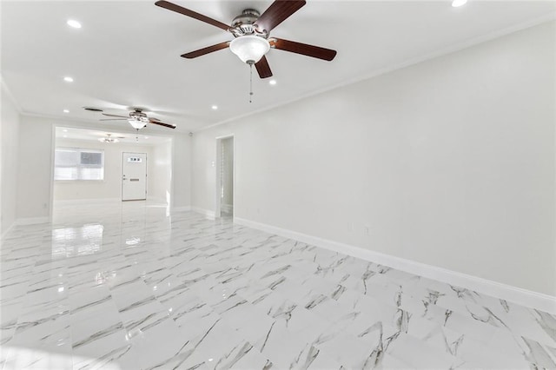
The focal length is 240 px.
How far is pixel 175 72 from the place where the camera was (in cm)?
334

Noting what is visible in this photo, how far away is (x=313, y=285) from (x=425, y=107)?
98.6 inches

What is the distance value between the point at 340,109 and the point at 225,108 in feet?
8.42

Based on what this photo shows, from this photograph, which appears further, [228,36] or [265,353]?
[228,36]

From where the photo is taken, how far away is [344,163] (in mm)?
3699

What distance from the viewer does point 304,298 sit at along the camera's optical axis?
234 cm

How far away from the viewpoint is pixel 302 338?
176 centimetres

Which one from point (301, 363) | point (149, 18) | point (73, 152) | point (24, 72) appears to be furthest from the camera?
point (73, 152)

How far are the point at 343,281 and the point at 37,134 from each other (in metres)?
7.66

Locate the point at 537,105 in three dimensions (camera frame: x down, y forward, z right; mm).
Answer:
(-746, 2232, 2435)

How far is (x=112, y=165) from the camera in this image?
10086 mm

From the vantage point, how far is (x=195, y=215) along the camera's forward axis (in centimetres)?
702

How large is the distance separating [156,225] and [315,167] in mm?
4078

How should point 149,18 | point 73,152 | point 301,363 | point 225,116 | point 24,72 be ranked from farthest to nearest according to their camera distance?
point 73,152 → point 225,116 → point 24,72 → point 149,18 → point 301,363

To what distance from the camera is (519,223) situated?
2.31 metres

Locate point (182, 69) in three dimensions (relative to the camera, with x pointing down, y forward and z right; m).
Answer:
(-1.58, 3.26, -1.30)

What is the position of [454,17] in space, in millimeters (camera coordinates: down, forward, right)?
(-1547, 2199, 1635)

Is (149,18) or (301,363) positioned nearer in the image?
(301,363)

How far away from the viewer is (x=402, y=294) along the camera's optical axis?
2424 mm

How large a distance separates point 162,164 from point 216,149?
480cm

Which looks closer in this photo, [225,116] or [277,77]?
[277,77]

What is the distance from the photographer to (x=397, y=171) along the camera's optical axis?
3.13 meters

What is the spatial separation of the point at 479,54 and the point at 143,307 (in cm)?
422
